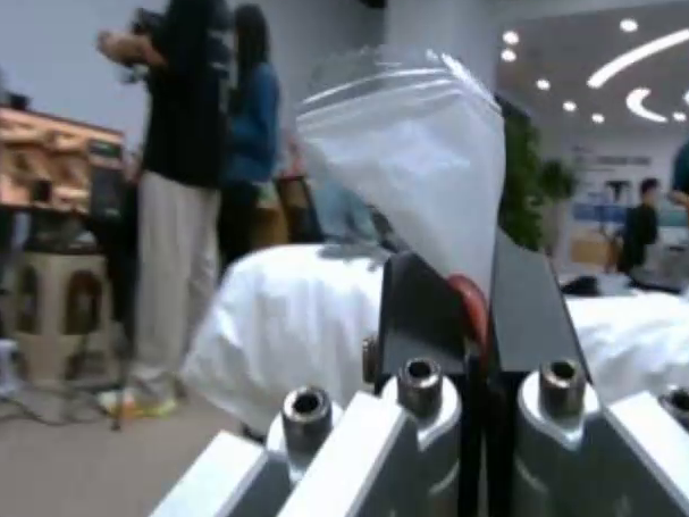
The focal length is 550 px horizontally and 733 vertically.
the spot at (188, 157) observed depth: 6.8 ft
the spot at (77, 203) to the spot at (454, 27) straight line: 12.1 ft
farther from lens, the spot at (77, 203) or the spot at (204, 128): The spot at (77, 203)
